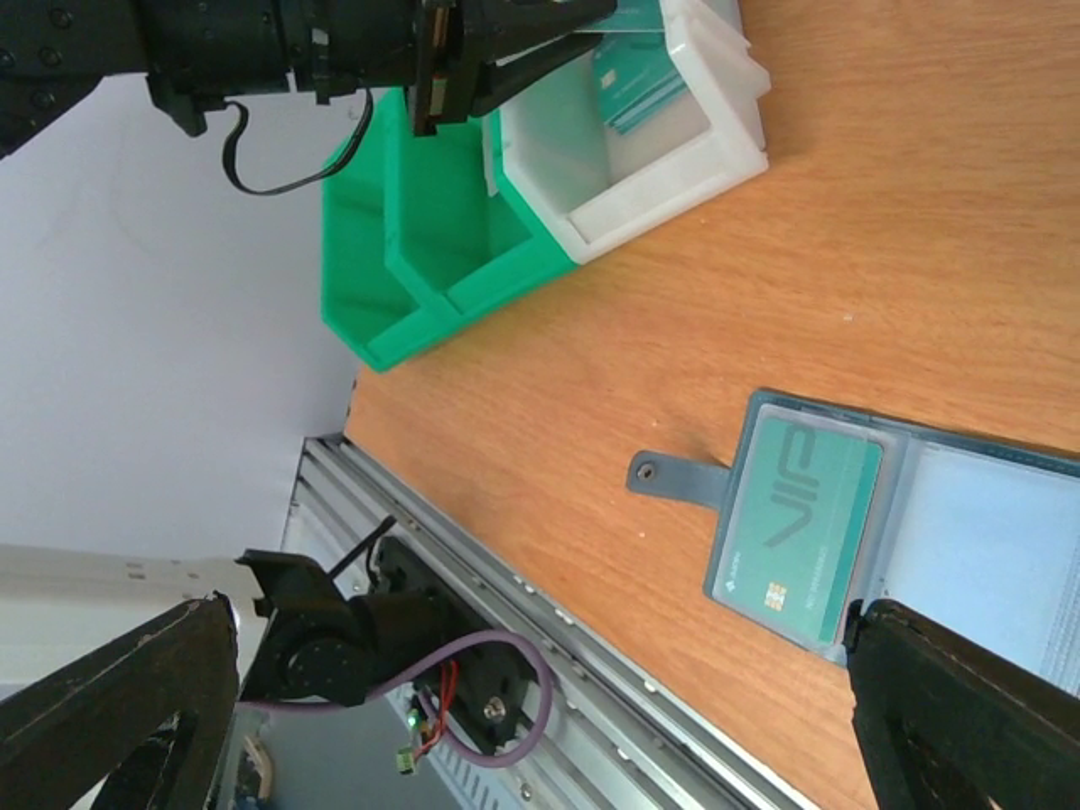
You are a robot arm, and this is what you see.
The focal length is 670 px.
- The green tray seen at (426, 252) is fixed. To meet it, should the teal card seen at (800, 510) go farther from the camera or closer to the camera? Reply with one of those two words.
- Farther.
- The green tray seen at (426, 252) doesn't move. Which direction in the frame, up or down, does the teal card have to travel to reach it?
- Up.
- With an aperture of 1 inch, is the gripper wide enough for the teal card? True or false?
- False.
